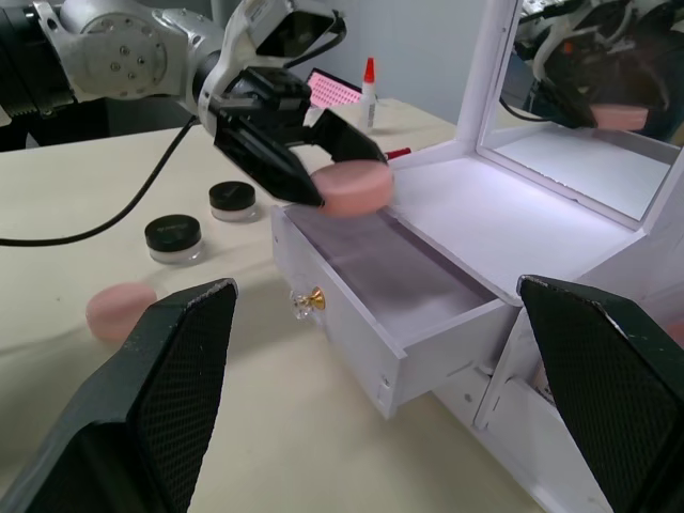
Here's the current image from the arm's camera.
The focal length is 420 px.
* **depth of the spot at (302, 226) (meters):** 0.299
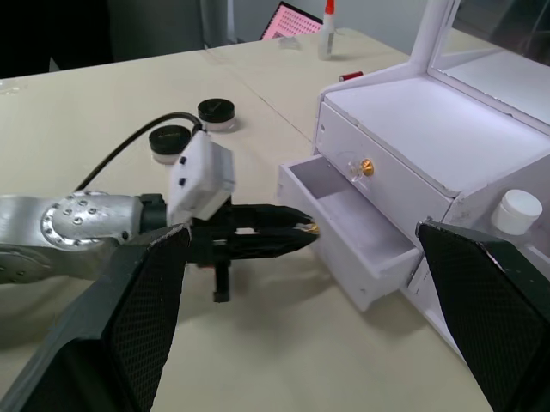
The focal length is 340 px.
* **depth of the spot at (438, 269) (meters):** 0.092
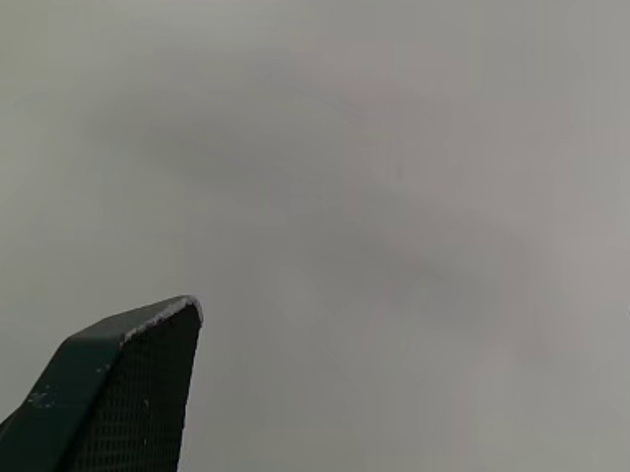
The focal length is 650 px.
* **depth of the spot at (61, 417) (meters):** 0.064
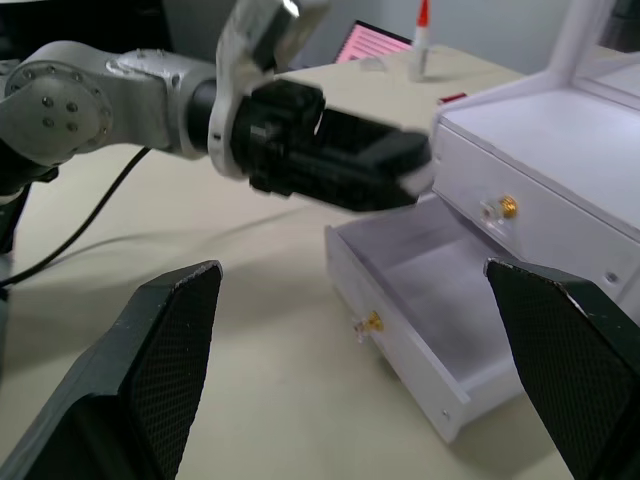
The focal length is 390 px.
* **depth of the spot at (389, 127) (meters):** 0.234
